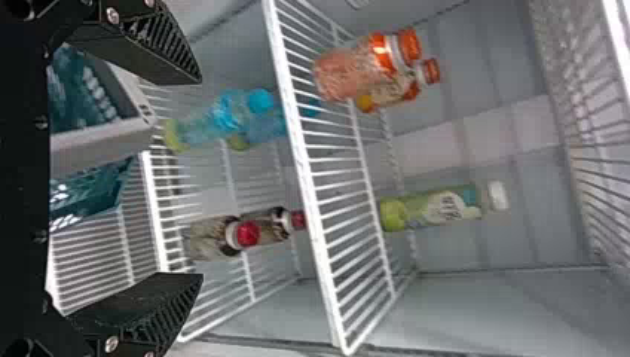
The range from the camera to the bottle at 436,207 is 0.456 meters.
Physically, the bottle at 436,207 is about 0.171 meters in length.
The width across the bottle at 436,207 works out to 0.048 meters.
